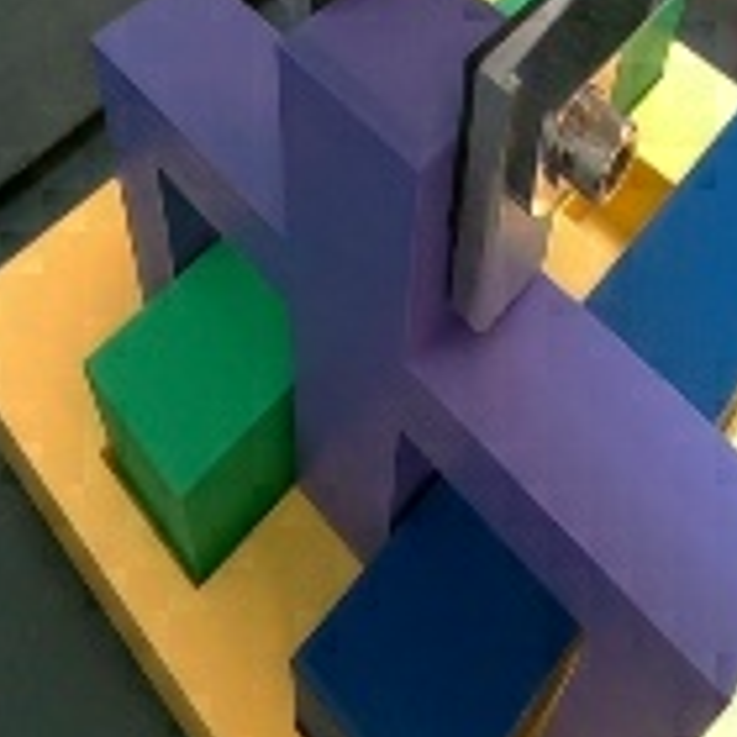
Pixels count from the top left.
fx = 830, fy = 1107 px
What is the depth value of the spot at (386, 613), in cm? 16.1 centimetres.
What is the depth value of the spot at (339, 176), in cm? 13.0 centimetres.
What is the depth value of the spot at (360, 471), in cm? 17.5 centimetres.
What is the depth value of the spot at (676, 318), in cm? 19.8 centimetres.
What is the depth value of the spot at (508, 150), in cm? 11.2 centimetres.
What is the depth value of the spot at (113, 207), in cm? 25.0 centimetres.
